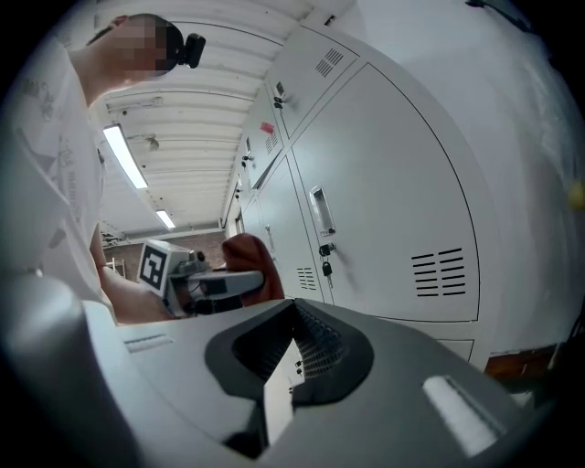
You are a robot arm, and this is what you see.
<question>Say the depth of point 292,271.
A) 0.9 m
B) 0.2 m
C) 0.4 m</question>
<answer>C</answer>
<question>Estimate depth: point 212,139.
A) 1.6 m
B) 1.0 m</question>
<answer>A</answer>
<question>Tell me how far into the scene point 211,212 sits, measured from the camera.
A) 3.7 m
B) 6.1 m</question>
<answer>A</answer>
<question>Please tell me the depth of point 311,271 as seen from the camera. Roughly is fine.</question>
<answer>0.3 m</answer>
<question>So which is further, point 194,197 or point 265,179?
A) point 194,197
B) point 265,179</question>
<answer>A</answer>
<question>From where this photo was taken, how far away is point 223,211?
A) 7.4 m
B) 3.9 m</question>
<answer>B</answer>
